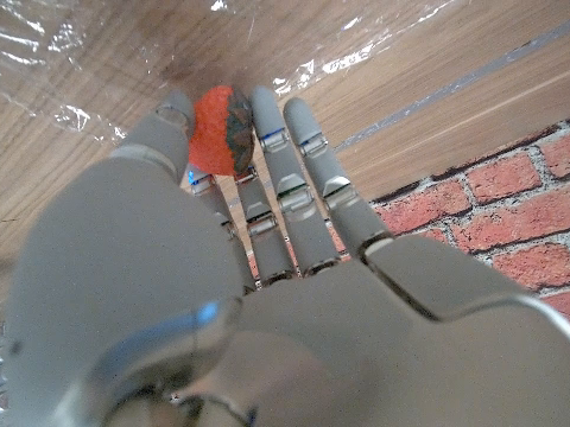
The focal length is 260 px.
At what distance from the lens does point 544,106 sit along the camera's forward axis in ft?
1.314

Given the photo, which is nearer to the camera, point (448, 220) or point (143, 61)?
point (143, 61)

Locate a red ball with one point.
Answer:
[222, 128]

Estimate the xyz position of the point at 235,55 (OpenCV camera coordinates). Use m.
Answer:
(-0.032, -0.091, 0.164)

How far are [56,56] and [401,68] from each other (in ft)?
0.785

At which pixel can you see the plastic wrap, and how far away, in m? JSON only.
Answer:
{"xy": [6, 53], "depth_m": 0.115}

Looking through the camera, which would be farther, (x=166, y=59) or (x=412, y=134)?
(x=412, y=134)

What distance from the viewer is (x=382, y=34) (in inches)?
7.66

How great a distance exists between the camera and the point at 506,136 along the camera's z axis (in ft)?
1.518

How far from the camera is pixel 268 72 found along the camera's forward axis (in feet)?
0.612

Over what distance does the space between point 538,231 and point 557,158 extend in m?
0.108

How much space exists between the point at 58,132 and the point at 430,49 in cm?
27.9

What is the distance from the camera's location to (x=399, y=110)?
0.290 m

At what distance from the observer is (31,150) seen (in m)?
0.167

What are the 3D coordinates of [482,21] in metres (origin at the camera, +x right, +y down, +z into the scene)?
(0.141, -0.128, 0.218)

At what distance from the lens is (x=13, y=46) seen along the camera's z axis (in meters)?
0.114

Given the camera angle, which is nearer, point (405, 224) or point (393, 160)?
point (393, 160)

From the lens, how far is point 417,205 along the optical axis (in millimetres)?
523

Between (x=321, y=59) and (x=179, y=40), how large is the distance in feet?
0.320
